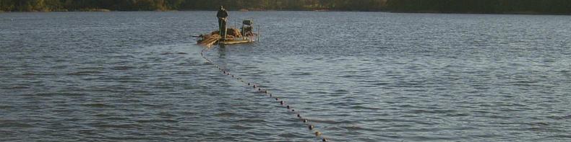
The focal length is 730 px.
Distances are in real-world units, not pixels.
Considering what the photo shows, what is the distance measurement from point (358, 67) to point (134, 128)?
16.9 m

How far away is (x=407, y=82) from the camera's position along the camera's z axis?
2580 cm

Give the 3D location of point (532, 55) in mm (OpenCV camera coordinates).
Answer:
(13106, -844, 39611)

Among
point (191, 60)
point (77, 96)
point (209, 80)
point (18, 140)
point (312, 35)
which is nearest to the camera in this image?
point (18, 140)

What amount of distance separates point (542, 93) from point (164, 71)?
14034mm

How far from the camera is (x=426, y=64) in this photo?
110 ft

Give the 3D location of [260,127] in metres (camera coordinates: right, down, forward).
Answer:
(-0.56, 1.29, 16.50)

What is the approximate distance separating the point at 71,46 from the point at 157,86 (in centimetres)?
2403

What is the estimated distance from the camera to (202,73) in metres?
28.5

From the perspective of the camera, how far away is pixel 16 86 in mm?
23223

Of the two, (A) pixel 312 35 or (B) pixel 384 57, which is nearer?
(B) pixel 384 57

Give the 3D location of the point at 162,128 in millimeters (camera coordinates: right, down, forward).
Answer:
(-2720, 1284, 16187)

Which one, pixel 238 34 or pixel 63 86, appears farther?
pixel 238 34

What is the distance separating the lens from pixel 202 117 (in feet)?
58.2

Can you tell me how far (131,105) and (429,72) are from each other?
1427 centimetres

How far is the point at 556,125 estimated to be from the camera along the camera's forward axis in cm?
1722

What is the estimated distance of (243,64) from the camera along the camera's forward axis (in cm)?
3323

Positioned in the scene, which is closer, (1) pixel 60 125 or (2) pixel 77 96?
(1) pixel 60 125

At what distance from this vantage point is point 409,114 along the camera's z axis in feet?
60.7

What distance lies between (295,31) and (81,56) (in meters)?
41.0

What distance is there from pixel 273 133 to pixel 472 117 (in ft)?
17.7

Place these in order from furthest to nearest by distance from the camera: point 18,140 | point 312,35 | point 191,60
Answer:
point 312,35, point 191,60, point 18,140

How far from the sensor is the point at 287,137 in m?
15.5
